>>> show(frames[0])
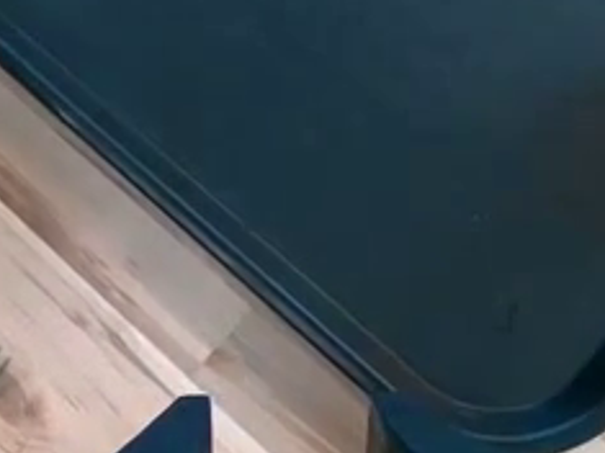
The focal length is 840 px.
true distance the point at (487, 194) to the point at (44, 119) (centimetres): 22.1
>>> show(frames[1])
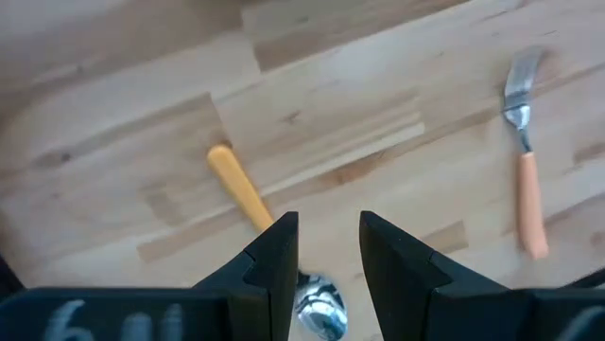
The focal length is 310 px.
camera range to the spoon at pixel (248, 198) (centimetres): 24.0
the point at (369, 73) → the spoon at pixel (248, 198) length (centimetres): 13.5
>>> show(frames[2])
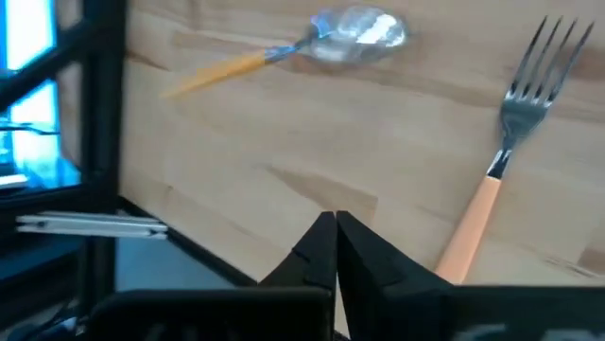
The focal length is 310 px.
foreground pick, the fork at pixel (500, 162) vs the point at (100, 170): fork at pixel (500, 162)
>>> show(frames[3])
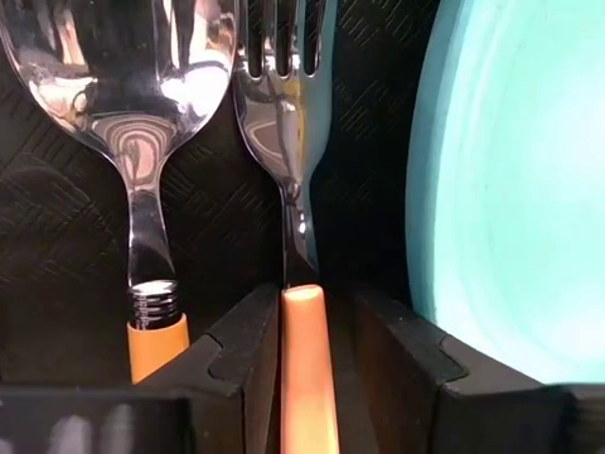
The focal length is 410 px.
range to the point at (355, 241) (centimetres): 10.9
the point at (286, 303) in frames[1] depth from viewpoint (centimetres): 7.9
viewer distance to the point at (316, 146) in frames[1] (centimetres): 24.4
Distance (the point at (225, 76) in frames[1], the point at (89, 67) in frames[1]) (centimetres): 8.7
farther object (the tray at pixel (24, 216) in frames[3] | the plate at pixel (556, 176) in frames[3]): plate
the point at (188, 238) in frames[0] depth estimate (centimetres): 40.2
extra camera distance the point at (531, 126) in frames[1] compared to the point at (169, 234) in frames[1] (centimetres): 4.1
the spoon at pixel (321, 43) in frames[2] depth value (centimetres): 25.0
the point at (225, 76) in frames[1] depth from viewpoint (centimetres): 21.7
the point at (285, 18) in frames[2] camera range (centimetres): 26.4
